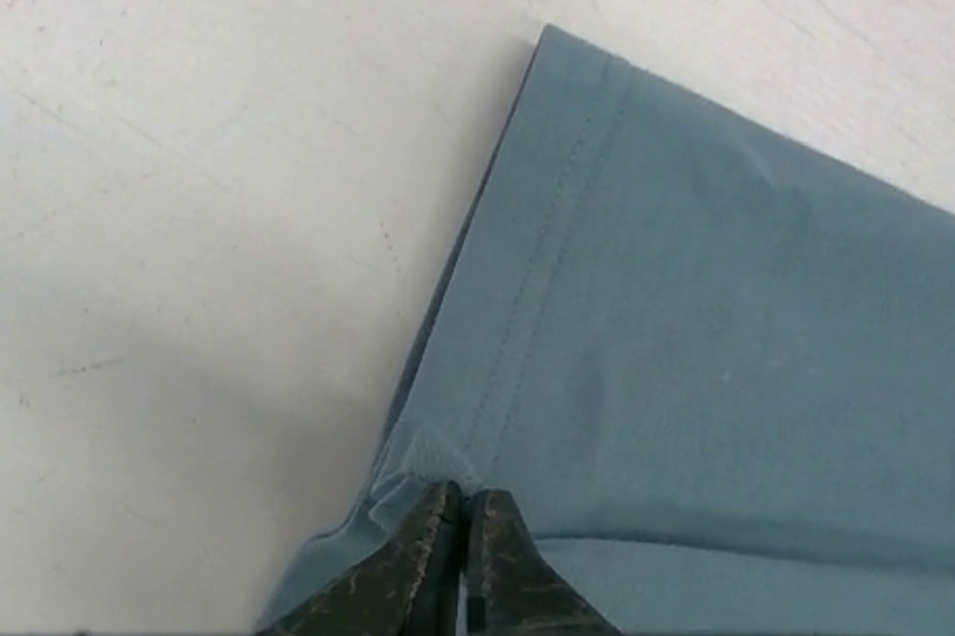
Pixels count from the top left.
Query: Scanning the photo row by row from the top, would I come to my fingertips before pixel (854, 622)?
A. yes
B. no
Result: A
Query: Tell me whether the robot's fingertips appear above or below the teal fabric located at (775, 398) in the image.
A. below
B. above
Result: A
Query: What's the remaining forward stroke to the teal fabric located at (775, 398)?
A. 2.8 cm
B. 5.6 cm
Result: B
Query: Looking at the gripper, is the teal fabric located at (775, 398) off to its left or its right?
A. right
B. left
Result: A
